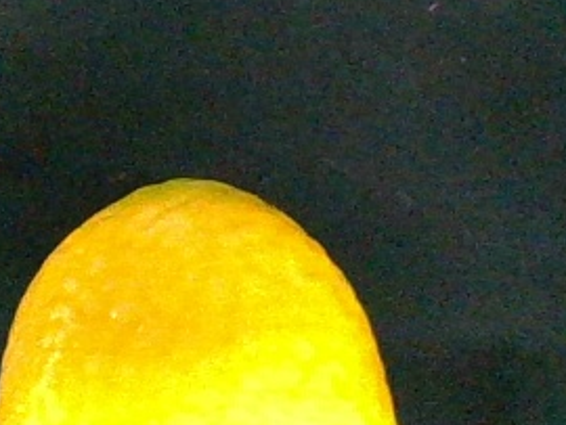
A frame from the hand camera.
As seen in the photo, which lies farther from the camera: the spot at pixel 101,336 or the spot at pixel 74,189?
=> The spot at pixel 74,189
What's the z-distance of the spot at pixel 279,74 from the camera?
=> Approx. 165 mm
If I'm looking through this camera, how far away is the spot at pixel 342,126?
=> Approx. 162 mm
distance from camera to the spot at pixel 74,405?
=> Approx. 84 mm
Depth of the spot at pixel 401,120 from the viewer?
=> Approx. 164 mm
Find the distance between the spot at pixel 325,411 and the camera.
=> Approx. 86 mm
